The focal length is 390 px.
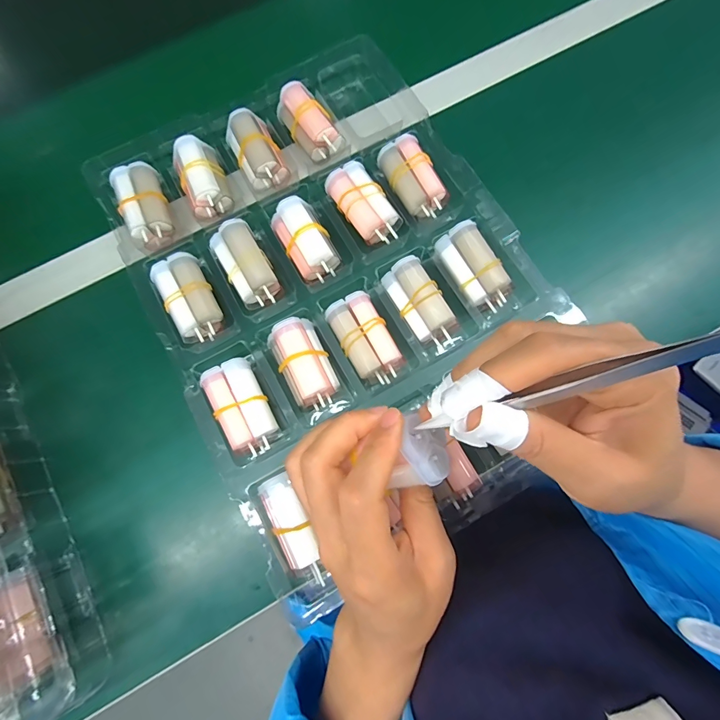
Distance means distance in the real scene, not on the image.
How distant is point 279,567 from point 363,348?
15.5cm

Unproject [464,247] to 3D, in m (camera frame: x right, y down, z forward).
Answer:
(0.080, -0.086, 0.297)

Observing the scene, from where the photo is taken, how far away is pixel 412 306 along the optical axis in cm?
29.1

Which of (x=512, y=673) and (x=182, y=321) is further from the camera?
(x=182, y=321)

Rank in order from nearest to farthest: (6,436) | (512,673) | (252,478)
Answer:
(512,673) → (252,478) → (6,436)

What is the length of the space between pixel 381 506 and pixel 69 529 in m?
0.255

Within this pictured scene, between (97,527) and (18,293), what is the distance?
21.5 cm

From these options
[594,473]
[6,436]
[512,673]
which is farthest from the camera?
[6,436]

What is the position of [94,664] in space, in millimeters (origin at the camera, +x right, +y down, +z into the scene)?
(-176, 202, 257)

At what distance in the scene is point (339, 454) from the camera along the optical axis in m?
0.182

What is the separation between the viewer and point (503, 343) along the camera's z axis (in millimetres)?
157

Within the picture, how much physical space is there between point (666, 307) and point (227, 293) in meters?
0.357

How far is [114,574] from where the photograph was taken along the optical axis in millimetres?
287

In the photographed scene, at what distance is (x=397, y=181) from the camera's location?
0.319m

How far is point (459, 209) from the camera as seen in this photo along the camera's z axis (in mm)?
329

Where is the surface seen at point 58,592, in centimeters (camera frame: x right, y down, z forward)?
(-20.4, 15.7, 26.1)

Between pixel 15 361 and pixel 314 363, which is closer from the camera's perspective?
pixel 314 363

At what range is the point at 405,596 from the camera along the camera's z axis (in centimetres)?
17.1

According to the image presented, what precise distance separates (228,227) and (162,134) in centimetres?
11.4

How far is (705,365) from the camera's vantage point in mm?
535

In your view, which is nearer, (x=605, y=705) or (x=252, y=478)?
(x=605, y=705)

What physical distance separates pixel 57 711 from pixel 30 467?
0.154m

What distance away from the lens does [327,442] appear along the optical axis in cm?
18.1
